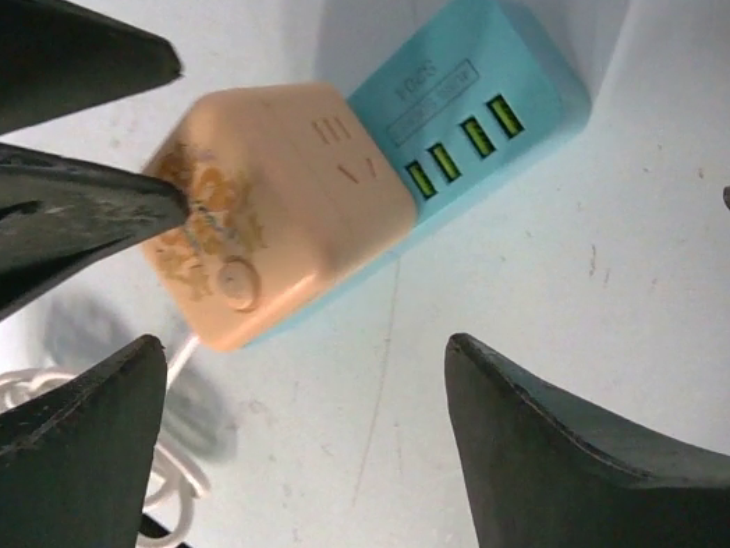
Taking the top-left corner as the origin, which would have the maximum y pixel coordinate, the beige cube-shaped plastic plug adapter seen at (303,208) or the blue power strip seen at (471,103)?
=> the beige cube-shaped plastic plug adapter
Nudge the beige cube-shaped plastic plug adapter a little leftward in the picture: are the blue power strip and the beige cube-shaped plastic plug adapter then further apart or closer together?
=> further apart
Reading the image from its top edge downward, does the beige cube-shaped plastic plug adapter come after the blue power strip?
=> yes
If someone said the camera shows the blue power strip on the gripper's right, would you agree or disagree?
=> agree
